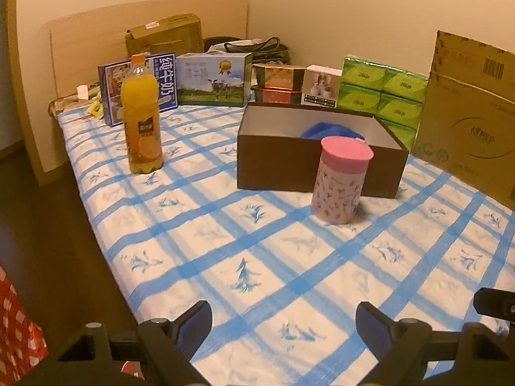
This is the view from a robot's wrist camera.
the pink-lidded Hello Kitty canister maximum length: 155 mm
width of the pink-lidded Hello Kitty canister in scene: 79 mm
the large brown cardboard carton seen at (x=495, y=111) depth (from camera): 567 mm
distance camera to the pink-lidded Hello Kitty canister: 455 mm
